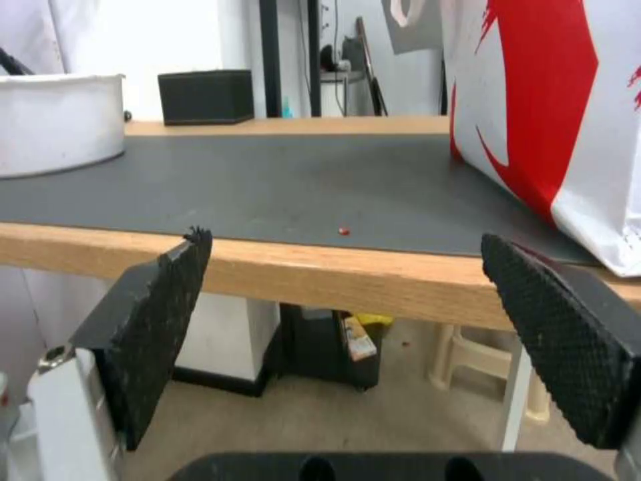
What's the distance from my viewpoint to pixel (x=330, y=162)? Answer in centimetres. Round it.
~44 centimetres.
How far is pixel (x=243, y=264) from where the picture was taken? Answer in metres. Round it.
~0.23 metres.
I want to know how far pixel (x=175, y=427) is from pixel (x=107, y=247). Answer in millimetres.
~1040 millimetres.
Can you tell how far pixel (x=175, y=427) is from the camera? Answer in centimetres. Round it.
~112 centimetres.
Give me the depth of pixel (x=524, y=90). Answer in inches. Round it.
~8 inches.
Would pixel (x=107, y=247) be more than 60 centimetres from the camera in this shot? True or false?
False.
